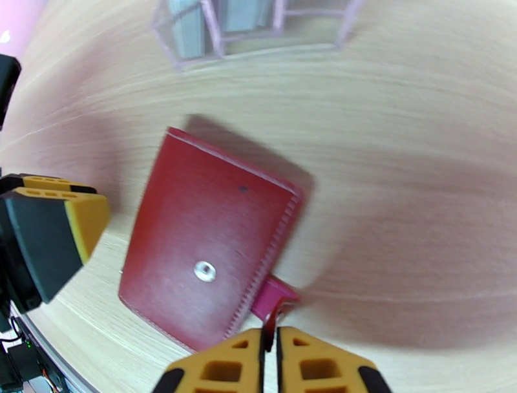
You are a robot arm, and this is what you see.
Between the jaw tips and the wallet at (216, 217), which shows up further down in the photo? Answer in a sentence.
The jaw tips are further down in the photo.
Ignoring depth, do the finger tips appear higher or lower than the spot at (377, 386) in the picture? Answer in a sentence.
In the picture, the finger tips appear higher than the spot at (377, 386).
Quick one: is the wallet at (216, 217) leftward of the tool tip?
yes
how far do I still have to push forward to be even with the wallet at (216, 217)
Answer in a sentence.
Moving straight along its axis, the tool tip reaches the level of the wallet at (216, 217) after 4.2cm.
